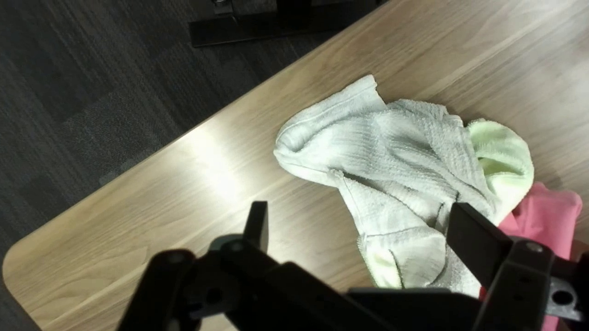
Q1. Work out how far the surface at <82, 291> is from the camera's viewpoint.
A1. 42.9 cm

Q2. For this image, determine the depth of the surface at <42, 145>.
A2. 113.8 cm

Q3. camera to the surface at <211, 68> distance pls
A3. 109.1 cm

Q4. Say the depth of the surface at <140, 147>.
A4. 114.0 cm

